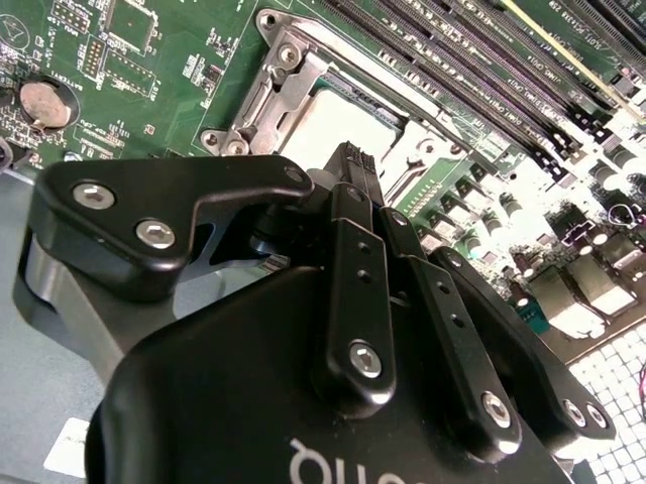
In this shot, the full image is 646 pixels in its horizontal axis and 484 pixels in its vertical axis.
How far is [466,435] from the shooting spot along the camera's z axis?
0.07 meters

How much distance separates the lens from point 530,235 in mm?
208

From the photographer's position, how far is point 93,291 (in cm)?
7.2

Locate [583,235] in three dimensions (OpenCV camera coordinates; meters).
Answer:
(0.132, -0.003, 0.198)

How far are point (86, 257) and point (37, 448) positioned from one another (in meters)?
0.10

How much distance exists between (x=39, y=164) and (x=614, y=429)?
0.803 ft

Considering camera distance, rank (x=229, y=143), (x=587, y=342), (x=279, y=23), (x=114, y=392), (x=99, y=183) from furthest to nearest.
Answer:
1. (x=587, y=342)
2. (x=229, y=143)
3. (x=279, y=23)
4. (x=99, y=183)
5. (x=114, y=392)

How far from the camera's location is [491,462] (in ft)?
0.23

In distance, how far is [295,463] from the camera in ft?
0.18

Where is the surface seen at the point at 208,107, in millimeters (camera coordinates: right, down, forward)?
(-49, -58, 174)

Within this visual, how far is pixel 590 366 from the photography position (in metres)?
0.20

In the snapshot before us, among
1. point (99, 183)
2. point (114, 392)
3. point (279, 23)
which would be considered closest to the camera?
point (114, 392)

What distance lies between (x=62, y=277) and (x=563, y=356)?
23.5 centimetres

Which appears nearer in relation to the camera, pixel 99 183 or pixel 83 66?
pixel 99 183

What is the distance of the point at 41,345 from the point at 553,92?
22.2 cm

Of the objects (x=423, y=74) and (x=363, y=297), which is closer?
(x=363, y=297)

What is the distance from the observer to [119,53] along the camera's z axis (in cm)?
16.2

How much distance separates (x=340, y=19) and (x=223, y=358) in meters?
0.14

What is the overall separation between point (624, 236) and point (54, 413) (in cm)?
25.8

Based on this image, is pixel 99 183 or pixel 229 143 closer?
pixel 99 183

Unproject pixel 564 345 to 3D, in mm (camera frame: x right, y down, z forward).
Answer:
(134, 58, 218)

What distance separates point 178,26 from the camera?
0.15 m

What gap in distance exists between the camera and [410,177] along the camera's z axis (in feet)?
0.61
